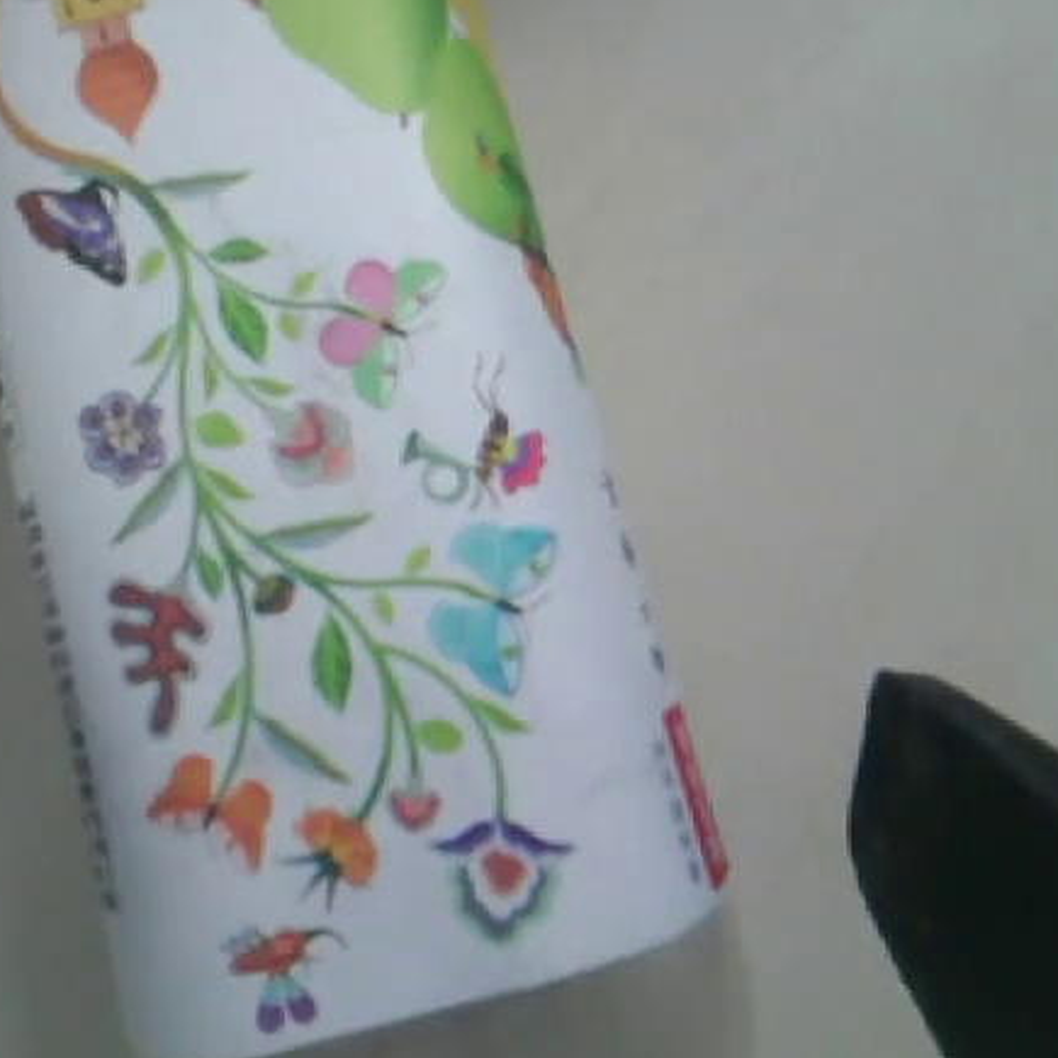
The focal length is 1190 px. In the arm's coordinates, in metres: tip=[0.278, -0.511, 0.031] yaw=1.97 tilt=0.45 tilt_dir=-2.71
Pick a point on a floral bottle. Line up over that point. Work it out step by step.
Floral bottle: pixel (395, 789)
Spot straight below the gripper: (404, 751)
Offset right in the image ≈ 0.000 m
Offset up in the image ≈ -0.001 m
Image right, in the arm's axes = (cos(yaw), sin(yaw)) = (cos(1.97), sin(1.97)) = (-0.389, 0.921)
Image up, in the arm's axes = (-sin(yaw), cos(yaw)) = (-0.921, -0.389)
Move = offset right × image right + offset up × image up = 0.000 × (-0.389, 0.921) + (-0.001) × (-0.921, -0.389) = (0.001, 0.000) m
Target = tip + move = (0.278, -0.511) + (0.001, 0.000) = (0.279, -0.511) m
Distance to move = √(0.001² + 0.000²) = 0.001 m
Already lined up (within 0.02 m)? 0.001 < 0.02, so yes
